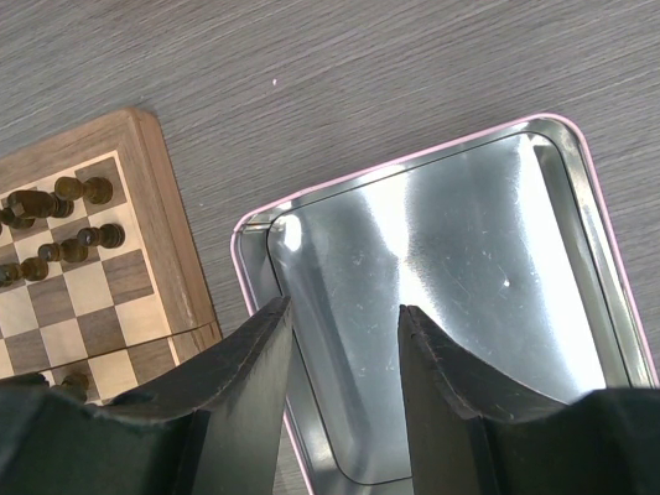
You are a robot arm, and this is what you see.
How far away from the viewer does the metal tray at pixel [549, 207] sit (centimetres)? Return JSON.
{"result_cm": 26.6}

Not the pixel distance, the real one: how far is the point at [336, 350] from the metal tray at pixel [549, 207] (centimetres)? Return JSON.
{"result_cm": 15.2}

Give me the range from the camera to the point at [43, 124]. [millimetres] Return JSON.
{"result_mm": 347}

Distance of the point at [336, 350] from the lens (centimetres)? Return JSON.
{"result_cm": 30.3}

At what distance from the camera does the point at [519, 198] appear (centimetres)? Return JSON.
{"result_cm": 27.0}

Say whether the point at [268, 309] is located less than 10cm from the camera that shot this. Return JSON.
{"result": false}

